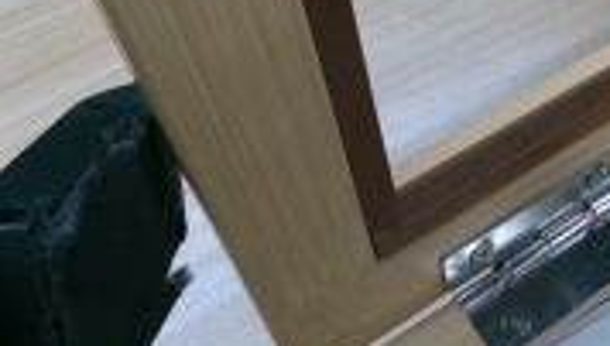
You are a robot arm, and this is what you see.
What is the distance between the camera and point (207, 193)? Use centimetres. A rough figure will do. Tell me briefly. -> Point (207, 193) sits about 8 cm away.
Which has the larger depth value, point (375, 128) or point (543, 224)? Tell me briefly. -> Point (543, 224) is farther.
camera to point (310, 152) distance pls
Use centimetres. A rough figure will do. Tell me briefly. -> Estimated at 9 cm.
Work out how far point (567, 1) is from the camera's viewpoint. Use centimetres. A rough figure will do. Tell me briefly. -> About 23 cm from the camera.
